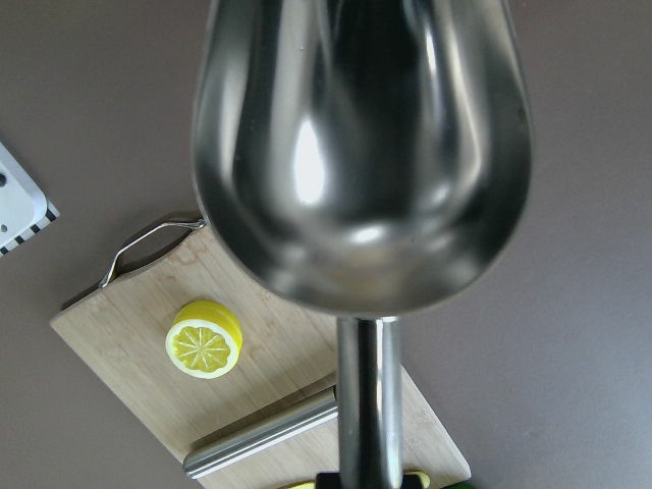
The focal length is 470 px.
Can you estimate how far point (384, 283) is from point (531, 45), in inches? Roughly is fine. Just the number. 10
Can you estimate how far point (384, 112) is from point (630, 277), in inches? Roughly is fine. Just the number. 13
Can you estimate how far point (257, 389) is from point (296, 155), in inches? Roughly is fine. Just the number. 13
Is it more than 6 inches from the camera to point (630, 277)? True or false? True.
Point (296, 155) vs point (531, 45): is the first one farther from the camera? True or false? False.
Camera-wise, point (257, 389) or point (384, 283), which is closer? point (384, 283)
